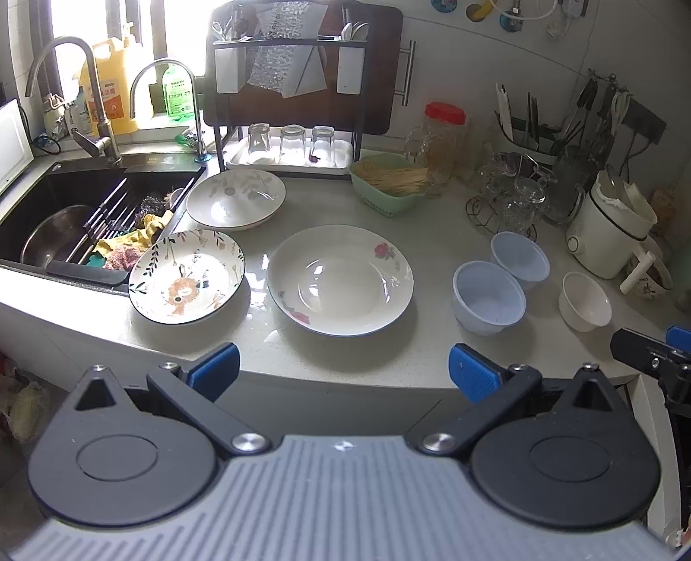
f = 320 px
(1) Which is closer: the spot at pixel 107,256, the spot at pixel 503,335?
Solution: The spot at pixel 503,335
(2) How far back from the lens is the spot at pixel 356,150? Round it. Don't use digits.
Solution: Sixty-two centimetres
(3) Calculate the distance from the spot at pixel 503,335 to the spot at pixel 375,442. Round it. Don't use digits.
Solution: Forty-five centimetres
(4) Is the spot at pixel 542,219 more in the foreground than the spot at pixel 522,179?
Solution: No
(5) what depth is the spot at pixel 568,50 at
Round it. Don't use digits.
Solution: Fifty centimetres
